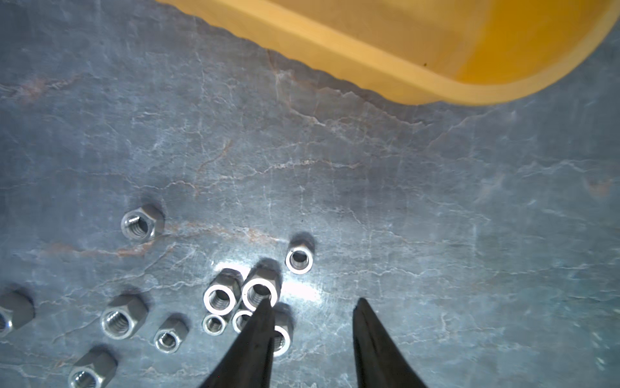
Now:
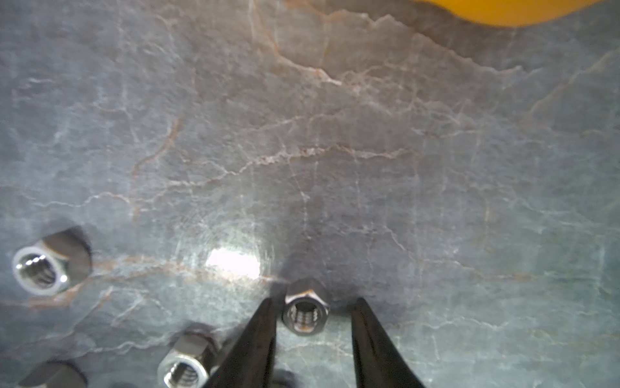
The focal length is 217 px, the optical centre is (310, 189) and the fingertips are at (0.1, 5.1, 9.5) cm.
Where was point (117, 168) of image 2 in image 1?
[190, 166]
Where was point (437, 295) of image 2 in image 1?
[380, 253]
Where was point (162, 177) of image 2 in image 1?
[217, 173]
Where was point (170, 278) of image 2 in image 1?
[214, 237]
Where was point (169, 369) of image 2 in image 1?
[210, 294]
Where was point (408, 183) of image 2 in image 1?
[362, 183]
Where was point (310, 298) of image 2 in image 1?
[302, 251]
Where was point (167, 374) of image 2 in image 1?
[209, 297]
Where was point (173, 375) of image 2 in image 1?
[212, 299]
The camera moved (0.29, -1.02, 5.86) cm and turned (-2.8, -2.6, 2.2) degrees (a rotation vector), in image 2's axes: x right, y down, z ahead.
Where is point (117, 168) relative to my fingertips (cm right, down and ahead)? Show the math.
Same point in image 1: (190, 166)
Lens distortion: small
With the camera's turn undone = (190, 166) rotated by (2.8, 2.6, -2.2) degrees = (201, 160)
Shift in x = 201 − 117 = 84 px
Pixels from centre = 201 − 310 = -109 px
Depth = (focal length × move right − pixels from centre × move ahead) / shift = (217 × 0.29 − (-109) × 5.86) / 84 = (62.93 − (-638.74)) / 84 = 701.67 / 84 = 8.4 cm
Right of the camera = (x − centre x) × depth / focal length = (117 − 310) × 8.4 / 217 = -7.5 cm
Down from the camera = (y − centre y) × depth / focal length = (168 − 189) × 8.4 / 217 = -0.8 cm
From the fingertips = (right, down, depth) − fingertips = (-7.5, -0.8, 8.4) − (0.1, 5.1, 9.5) = (-7.6, -5.9, -1.1) cm
Is that point where the fingertips would close? no
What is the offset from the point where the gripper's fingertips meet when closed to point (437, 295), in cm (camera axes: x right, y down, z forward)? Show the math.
Same point in image 1: (380, 253)
Lens distortion: small
With the camera's turn undone = (380, 253) rotated by (2.8, 2.6, -2.2) degrees = (392, 240)
Shift in y = 240 − 295 = -55 px
Pixels from centre = 240 − 189 = 51 px
Depth = (focal length × move down − pixels from centre × move ahead) / shift = (217 × (-1.02) − 51 × 5.86) / (-55) = (-221.34 − 298.86) / (-55) = -520.2 / (-55) = 9.5 cm
Right of the camera ≈ 5.5 cm
Down from the camera ≈ 4.3 cm
From the fingertips = (right, down, depth) − fingertips = (5.5, 4.3, 9.5) − (0.1, 5.1, 9.5) = (5.4, -0.8, 0.0) cm
Is that point where the fingertips would close? no
